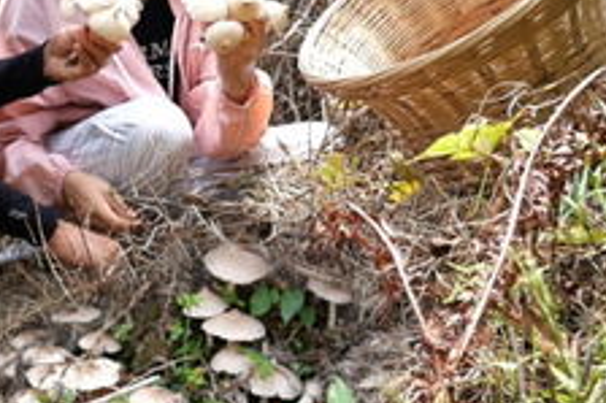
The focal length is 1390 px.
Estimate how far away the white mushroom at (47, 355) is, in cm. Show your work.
Opposite edges: (21, 357), (71, 353)
Physical span ≈ 7.1 cm
Span in pixels = √((71 - 21)² + (357 - 353)²) = 50 px
Depth = focal length × physical span / span in pixels = 1390 × 7.1 / 50 = 197.4 cm
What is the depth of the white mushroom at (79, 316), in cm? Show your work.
Opposite edges: (50, 317), (101, 314)
Physical span ≈ 7.5 cm
Span in pixels = √((101 - 50)² + (317 - 314)²) = 51 px
Depth = focal length × physical span / span in pixels = 1390 × 7.5 / 51 = 204.4 cm
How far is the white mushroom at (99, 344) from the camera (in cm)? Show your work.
Opposite edges: (76, 343), (120, 344)
Physical span ≈ 6.3 cm
Span in pixels = √((120 - 76)² + (344 - 343)²) = 44 px
Depth = focal length × physical span / span in pixels = 1390 × 6.3 / 44 = 199.0 cm
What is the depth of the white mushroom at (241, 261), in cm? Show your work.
Opposite edges: (208, 250), (263, 278)
Physical span ≈ 9.1 cm
Span in pixels = √((263 - 208)² + (278 - 250)²) = 62 px
Depth = focal length × physical span / span in pixels = 1390 × 9.1 / 62 = 204.0 cm
